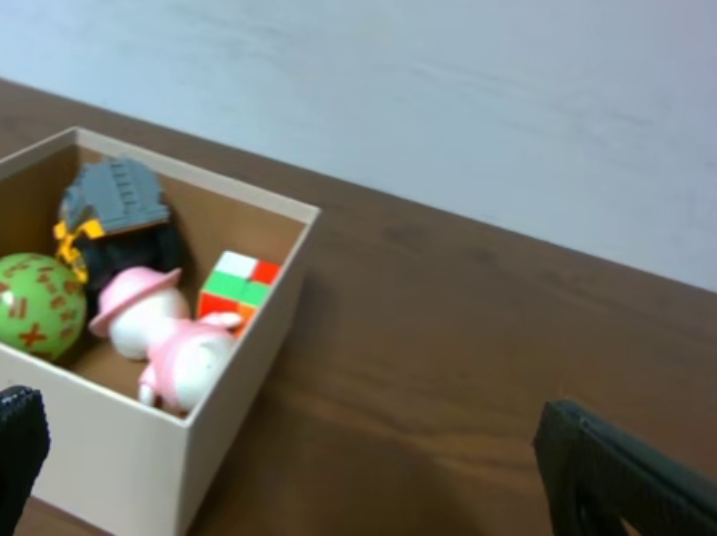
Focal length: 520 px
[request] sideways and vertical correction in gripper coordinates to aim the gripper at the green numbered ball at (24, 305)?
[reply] 14 centimeters left; 7 centimeters down
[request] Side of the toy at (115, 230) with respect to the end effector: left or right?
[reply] Left
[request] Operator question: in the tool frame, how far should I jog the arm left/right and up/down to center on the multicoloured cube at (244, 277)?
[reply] 3 centimeters left; 9 centimeters down
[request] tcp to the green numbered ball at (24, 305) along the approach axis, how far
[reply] 16 centimeters
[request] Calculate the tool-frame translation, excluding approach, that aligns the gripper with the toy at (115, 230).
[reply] 10 centimeters left; 5 centimeters down
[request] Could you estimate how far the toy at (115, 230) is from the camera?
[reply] 30 centimeters
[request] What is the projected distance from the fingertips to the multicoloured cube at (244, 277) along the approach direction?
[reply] 22 centimeters
